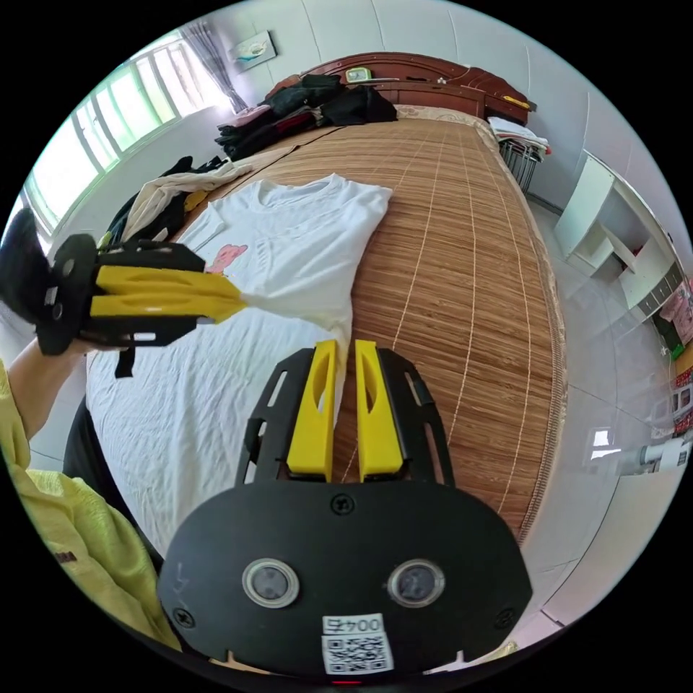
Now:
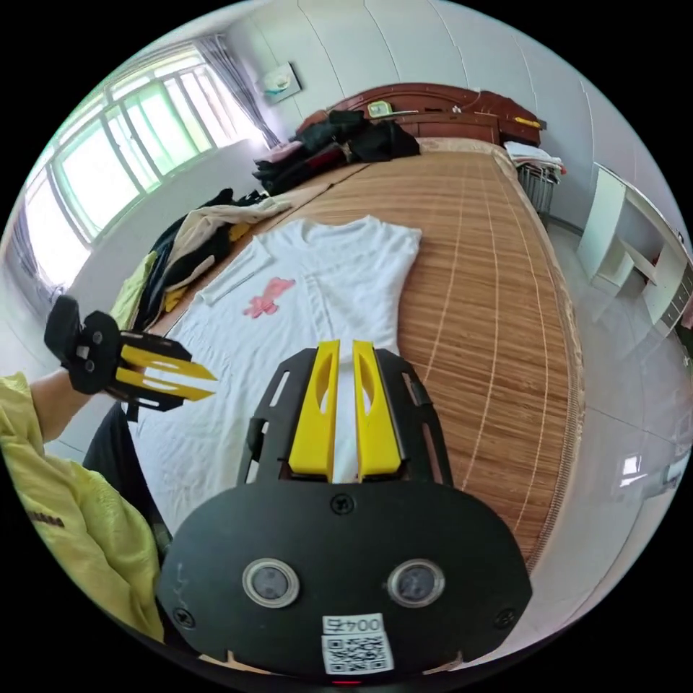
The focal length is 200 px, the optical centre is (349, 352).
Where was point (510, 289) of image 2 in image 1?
[489, 255]
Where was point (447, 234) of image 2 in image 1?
[420, 195]
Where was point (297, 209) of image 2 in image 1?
[257, 172]
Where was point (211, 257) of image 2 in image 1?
[165, 230]
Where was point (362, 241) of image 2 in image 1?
[324, 201]
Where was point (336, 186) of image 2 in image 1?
[302, 148]
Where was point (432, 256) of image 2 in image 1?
[402, 217]
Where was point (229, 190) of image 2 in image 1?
[189, 158]
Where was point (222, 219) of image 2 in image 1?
[178, 188]
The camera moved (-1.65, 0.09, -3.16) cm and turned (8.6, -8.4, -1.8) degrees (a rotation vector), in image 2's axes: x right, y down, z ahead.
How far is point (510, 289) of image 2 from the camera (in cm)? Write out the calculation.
In image 1: (489, 255)
Lens distortion: too large to triangulate
Estimated depth ≈ 22.4 cm
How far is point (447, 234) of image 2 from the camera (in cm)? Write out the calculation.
In image 1: (420, 195)
Lens distortion: too large to triangulate
Estimated depth ≈ 32.0 cm
